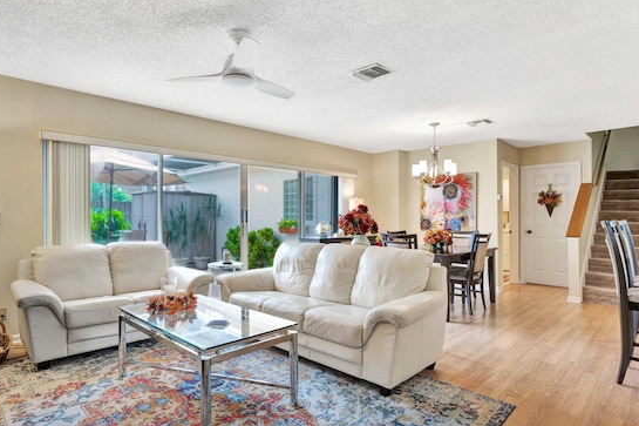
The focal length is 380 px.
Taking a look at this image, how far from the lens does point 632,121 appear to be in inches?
205

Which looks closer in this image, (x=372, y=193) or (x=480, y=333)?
(x=480, y=333)

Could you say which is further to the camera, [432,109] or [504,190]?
[504,190]

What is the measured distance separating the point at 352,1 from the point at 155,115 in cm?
299

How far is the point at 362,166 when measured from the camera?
289 inches

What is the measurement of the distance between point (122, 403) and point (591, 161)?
7.23 meters

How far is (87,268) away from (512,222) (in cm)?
670

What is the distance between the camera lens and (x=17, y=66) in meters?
3.16

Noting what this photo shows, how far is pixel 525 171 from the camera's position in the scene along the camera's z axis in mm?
7024

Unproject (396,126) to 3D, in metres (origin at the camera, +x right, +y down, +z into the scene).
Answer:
(1.06, -1.20, 5.36)

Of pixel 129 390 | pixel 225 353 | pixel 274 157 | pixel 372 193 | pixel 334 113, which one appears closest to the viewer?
pixel 225 353

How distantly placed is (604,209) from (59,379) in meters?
7.78

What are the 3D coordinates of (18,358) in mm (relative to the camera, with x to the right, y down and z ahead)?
(-2547, 1228, 3035)

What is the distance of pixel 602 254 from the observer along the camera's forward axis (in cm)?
587

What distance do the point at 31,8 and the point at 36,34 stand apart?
38cm

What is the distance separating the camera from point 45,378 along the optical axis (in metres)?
2.66

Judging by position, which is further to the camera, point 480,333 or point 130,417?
point 480,333

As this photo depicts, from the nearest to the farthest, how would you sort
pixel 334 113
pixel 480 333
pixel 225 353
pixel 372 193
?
pixel 225 353
pixel 480 333
pixel 334 113
pixel 372 193

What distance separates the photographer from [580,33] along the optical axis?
2.77 metres

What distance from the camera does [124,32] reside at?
8.66ft

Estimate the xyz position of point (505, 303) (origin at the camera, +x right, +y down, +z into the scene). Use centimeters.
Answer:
(260, 127, 538)

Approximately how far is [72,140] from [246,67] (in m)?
2.27

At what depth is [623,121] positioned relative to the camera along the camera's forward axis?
519 cm
